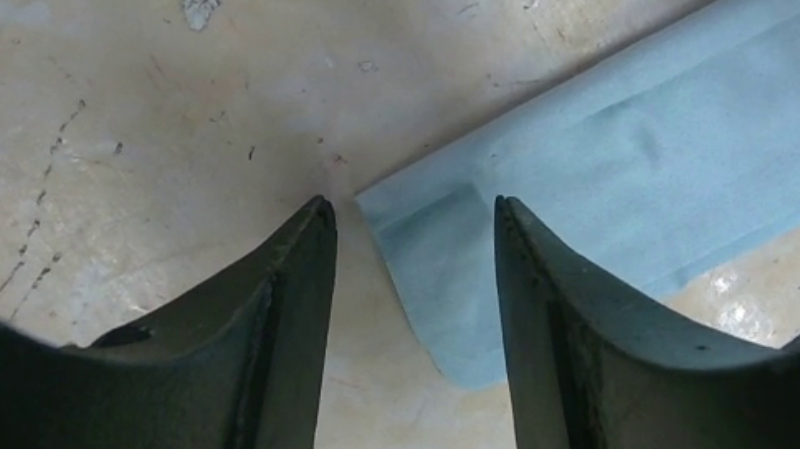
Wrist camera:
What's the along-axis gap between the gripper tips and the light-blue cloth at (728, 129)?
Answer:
2.6 centimeters
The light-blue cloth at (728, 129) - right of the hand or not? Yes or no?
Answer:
Yes
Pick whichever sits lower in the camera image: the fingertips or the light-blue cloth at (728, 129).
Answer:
The fingertips
